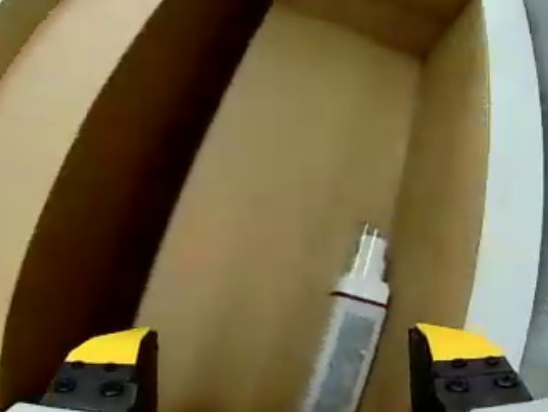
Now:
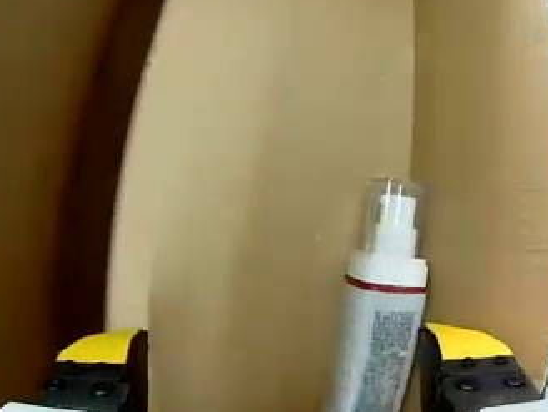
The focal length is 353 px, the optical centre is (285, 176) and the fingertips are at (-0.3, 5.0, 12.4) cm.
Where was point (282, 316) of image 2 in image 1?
[278, 318]
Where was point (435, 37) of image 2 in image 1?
[424, 128]
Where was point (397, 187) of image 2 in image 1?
[373, 230]
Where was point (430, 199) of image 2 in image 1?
[400, 243]
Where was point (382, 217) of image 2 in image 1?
[359, 250]
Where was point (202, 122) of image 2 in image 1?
[244, 170]
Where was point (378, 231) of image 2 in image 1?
[357, 260]
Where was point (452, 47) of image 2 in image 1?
[433, 136]
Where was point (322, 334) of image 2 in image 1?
[306, 334]
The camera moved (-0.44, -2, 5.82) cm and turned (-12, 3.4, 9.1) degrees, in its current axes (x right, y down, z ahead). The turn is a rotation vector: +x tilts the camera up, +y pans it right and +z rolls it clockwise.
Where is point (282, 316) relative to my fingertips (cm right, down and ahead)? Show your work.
Same point in image 1: (278, 318)
Lens distortion: small
Corrected for the turn = (278, 318) rotated by (12, -3.4, -9.1) degrees = (274, 239)
Shift in y = 239 − 316 = -77 px
Pixels from centre = 239 − 176 = 63 px
Depth = (focal length × move down − pixels from centre × move ahead) ÷ shift = (353 × (-2) − 63 × 5.82) ÷ (-77) = (-706 − 366.66) ÷ (-77) = -1072.66 ÷ (-77) = 13.9 cm
Right of the camera ≈ -0.1 cm
Down from the camera ≈ 5.8 cm
From the fingertips = (right, down, depth) − fingertips = (-0.1, 5.8, 13.9) − (-0.3, 5.0, 12.4) = (0.2, 0.8, 1.5) cm
Between the fingers? maybe
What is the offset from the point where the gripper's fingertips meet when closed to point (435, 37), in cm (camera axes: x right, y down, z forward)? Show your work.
Same point in image 1: (424, 128)
Lens distortion: too large to triangulate
Depth by eye ≈ 14.7 cm
Right of the camera ≈ 7.1 cm
Down from the camera ≈ -6.6 cm
From the fingertips = (right, down, depth) − fingertips = (7.1, -6.6, 14.7) − (-0.3, 5.0, 12.4) = (7.4, -11.6, 2.3) cm
Between the fingers? no
